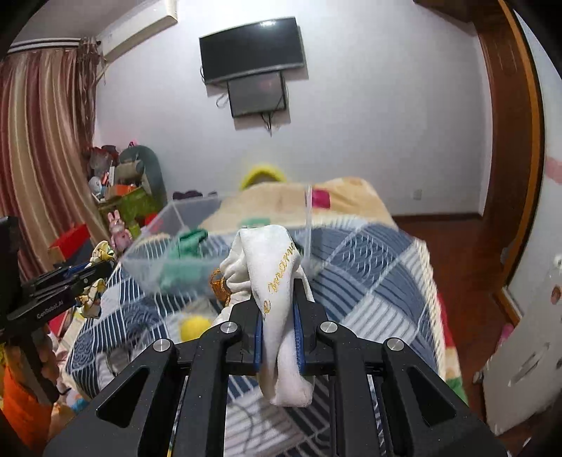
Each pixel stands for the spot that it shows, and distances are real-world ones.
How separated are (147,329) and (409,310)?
328mm

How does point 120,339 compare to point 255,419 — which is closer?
point 255,419

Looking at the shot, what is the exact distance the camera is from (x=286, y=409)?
0.147m

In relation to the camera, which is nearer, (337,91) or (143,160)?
(337,91)

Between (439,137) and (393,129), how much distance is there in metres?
0.451

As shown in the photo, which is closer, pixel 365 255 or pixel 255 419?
pixel 255 419

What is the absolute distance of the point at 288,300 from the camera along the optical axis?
0.095 m

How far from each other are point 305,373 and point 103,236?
2.025 meters

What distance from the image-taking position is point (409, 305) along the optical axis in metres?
0.195

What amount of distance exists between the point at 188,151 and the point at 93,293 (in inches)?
66.72

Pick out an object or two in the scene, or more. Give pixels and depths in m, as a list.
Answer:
- white drawstring pouch (273,260): 0.109 m

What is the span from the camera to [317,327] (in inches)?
3.04

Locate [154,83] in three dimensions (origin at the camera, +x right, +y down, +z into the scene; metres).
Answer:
(-1.020, -1.273, 1.298)

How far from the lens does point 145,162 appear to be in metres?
1.530

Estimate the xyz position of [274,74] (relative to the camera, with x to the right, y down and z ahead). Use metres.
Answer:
(-0.001, -1.079, 1.192)

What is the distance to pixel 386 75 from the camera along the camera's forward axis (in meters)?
1.116

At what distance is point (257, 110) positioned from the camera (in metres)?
1.334

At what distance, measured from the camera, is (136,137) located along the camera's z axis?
1.549 m
